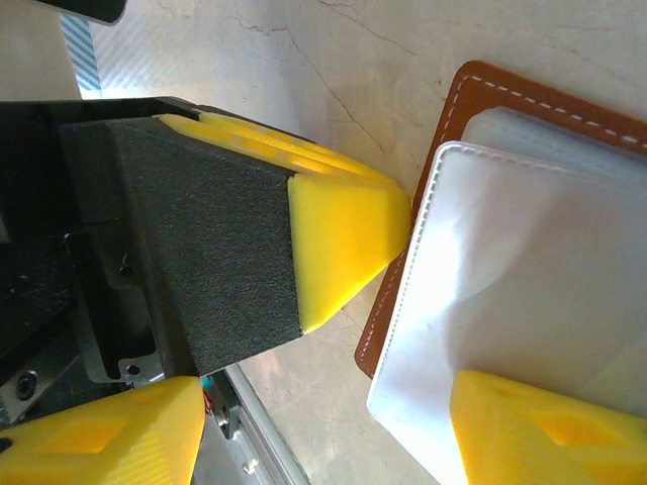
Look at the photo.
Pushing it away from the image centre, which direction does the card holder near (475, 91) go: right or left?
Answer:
Right
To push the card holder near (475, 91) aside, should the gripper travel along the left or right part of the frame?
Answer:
Right
